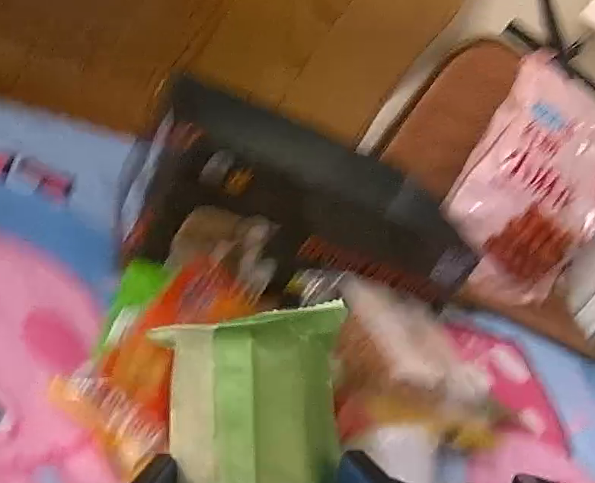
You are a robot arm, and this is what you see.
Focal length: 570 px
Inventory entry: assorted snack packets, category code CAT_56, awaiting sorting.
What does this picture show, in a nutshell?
It is a blurry view of a green packet in front of assorted colourful packages and a dark box on a cartoon-patterned mat.
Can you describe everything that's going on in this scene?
A green packet is held up close to the camera, with a jumble of colourful snack-like packages and a long dark printed box behind it. They sit on a blue mat with pink cartoon shapes, next to a wooden floor. A pink bag rests on something brown at the right, and the whole picture is rather blurry.
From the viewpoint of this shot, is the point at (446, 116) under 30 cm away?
no
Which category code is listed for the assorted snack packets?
CAT_56
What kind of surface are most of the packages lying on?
A blue and pink cartoon-patterned mat
